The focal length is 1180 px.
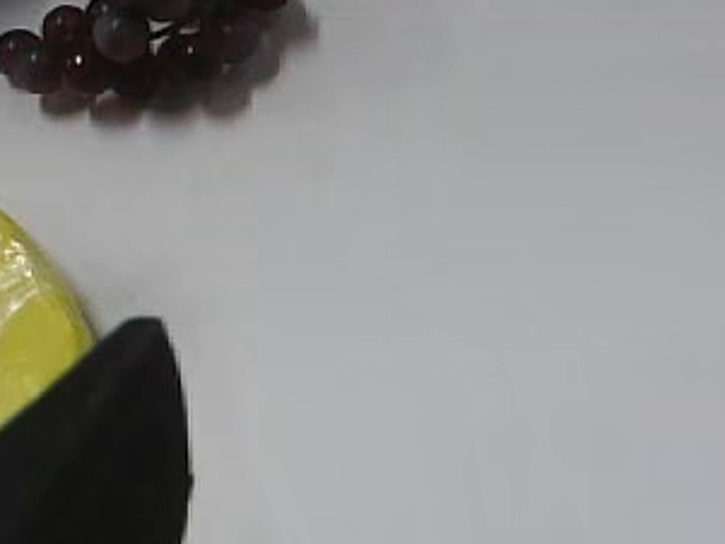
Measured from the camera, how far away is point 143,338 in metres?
0.116

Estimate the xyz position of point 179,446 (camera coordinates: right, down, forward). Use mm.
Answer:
(-18, 17, 123)

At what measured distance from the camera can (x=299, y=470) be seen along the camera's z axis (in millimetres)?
351

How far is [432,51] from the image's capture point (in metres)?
0.430

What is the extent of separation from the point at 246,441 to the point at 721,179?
176 millimetres

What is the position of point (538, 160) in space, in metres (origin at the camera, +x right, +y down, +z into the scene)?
(0.060, -0.038, 0.400)

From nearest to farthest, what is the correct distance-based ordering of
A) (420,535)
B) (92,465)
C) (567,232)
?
(92,465), (420,535), (567,232)

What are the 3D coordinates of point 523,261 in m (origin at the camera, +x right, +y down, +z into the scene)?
(0.052, -0.003, 0.379)

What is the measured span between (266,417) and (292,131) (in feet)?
0.352

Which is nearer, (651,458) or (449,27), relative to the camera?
(651,458)

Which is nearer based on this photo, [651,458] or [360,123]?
[651,458]

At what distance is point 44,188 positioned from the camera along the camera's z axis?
1.356 feet

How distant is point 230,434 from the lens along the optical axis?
0.360m

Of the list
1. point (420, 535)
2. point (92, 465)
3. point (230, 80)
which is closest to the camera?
point (92, 465)

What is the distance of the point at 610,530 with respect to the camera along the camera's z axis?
332mm

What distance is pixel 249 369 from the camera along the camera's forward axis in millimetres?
370

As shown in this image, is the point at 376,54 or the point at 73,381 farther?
the point at 376,54

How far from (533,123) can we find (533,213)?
3.8 cm

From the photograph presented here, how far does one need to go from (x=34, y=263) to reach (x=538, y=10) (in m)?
0.201

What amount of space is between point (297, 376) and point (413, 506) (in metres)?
0.054

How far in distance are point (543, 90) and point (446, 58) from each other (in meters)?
0.038

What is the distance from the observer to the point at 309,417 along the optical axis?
360 millimetres

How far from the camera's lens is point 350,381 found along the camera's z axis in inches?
14.34
